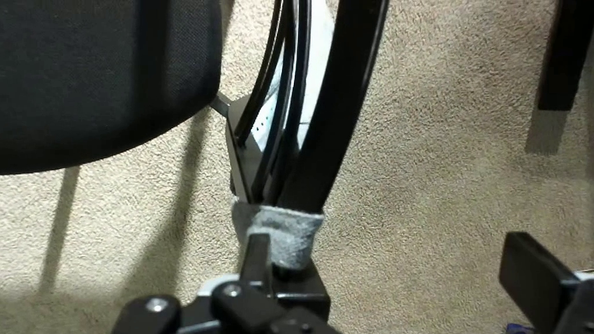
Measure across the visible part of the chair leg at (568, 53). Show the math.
Actual size: about 8.7 cm
Opposite edges: (547, 48), (585, 58)
Size in pixels = sqrt((585 - 547)^2 + (58 - 48)^2) = 39 px
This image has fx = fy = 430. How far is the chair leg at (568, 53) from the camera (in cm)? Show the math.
Distance from the camera = focal length * actual size / size in pixels = 430 * 8.7 / 39 = 95.9 cm
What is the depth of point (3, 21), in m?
0.501
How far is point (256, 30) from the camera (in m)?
0.965
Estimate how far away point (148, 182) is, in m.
1.075
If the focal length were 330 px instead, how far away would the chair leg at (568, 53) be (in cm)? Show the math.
Distance from the camera = focal length * actual size / size in pixels = 330 * 8.7 / 39 = 73.6 cm
